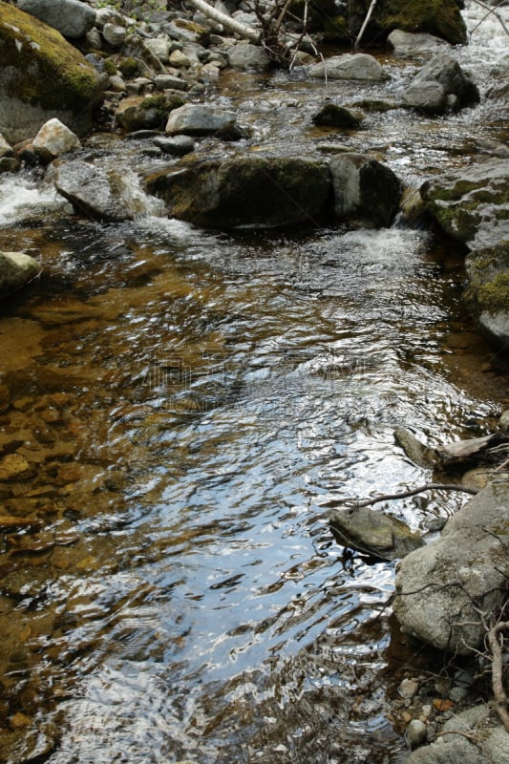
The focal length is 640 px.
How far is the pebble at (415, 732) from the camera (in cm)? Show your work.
Endpoints: (415, 719), (415, 748)
Actual span ≈ 10.1 cm
Apparent span = 748 - 719 = 29 px
Distance from the camera = focal length × actual span / apparent span = 640 × 10.1 / 29 = 222.9 cm
